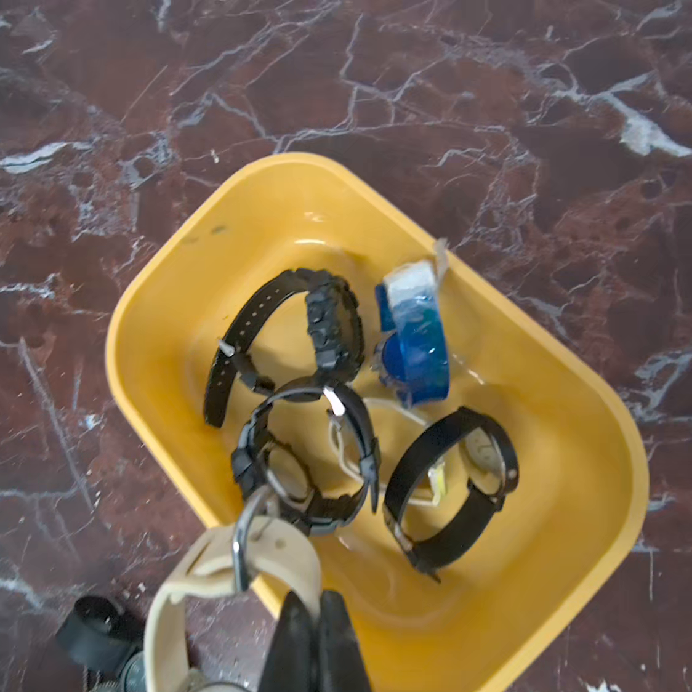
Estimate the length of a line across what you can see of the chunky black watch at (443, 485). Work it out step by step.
Real size ≈ 5.6 cm
Edges: (403, 454), (489, 521)
Size in the image = √((489 − 403)² + (521 − 454)²) = 109 px
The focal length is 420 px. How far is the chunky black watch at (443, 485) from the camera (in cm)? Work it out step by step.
Depth = focal length × real size ÷ size in the image = 420 × 5.6 ÷ 109 = 21.6 cm
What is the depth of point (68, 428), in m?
0.296
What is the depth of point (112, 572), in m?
0.269
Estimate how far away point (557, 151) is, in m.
0.263
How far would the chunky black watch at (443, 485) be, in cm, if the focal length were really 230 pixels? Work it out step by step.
Depth = focal length × real size ÷ size in the image = 230 × 5.6 ÷ 109 = 11.8 cm
